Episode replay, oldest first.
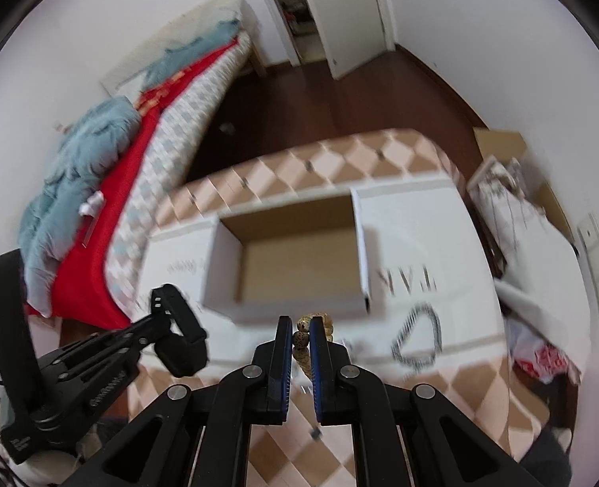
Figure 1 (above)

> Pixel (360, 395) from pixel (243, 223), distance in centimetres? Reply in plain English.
Estimated: 28.3 centimeters.
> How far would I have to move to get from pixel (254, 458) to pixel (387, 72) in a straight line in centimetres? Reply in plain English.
Around 199.5 centimeters, point to point.
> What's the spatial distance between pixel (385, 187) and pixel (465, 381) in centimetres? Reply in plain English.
Best guess: 28.0 centimeters.
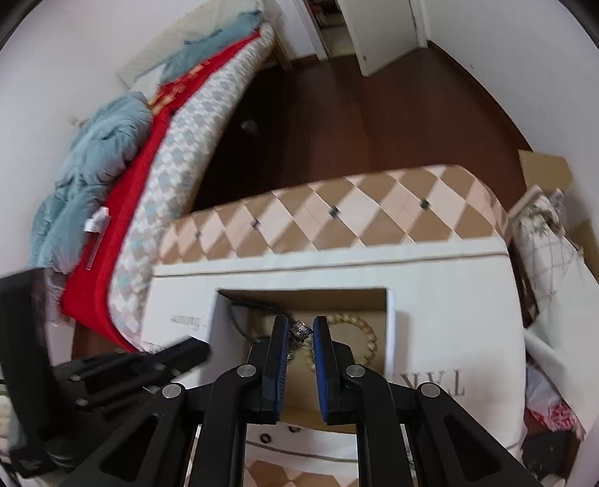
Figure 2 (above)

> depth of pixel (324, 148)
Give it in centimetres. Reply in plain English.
I'd estimate 106.7 centimeters.
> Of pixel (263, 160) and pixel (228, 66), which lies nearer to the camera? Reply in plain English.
Pixel (228, 66) is closer.
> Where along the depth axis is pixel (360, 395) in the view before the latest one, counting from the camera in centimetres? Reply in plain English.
6.3 centimeters, roughly.
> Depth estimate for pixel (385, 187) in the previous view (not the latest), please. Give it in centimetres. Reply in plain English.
Roughly 33.8 centimeters from the viewpoint.
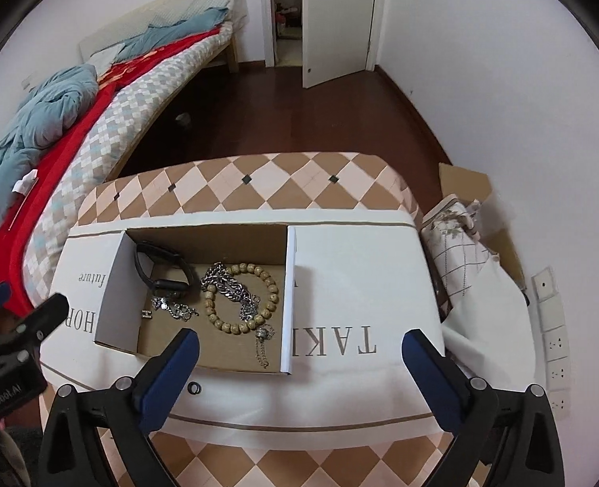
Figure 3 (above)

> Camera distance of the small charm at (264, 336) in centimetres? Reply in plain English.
Roughly 21.9 centimeters.
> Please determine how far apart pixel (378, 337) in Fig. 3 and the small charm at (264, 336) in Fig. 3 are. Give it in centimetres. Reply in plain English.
About 11.4 centimeters.
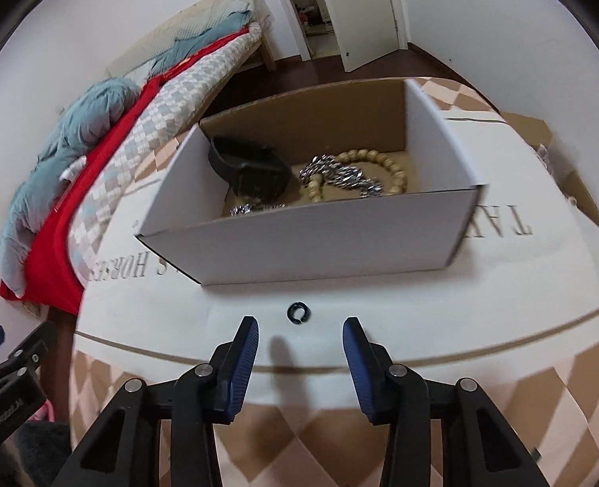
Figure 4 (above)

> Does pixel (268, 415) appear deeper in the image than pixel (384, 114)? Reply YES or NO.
NO.
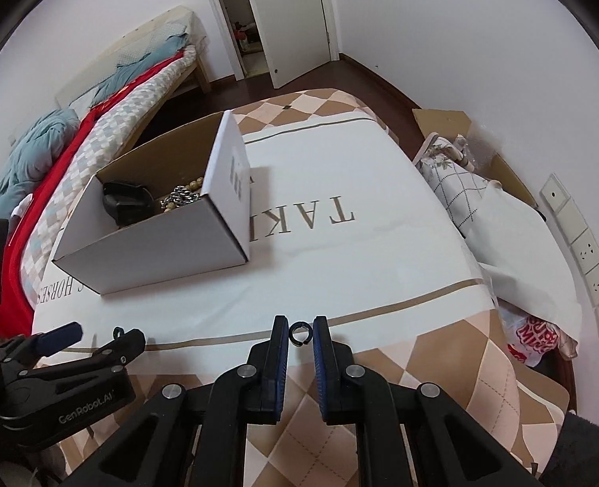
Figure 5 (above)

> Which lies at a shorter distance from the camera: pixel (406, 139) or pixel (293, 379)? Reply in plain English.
I'd say pixel (293, 379).
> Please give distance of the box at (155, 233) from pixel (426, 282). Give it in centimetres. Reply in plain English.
About 18.1 centimeters apart.
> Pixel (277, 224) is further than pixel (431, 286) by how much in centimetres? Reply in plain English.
Pixel (277, 224) is farther by 5.0 centimeters.
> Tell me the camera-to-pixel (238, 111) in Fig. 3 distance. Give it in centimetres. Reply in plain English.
128.3 centimeters or so.
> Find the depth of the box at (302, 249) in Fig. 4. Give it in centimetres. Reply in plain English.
About 12.3 centimeters.
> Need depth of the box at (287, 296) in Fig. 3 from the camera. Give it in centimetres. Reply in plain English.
Close to 17.4 centimeters.
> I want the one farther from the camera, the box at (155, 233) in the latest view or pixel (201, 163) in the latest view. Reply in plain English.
Pixel (201, 163) in the latest view.
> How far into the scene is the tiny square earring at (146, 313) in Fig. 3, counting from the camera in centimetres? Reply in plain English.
The camera is 22.9 centimeters from the tiny square earring at (146, 313) in Fig. 3.
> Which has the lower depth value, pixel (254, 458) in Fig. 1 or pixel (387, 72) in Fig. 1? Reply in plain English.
Closer: pixel (254, 458) in Fig. 1
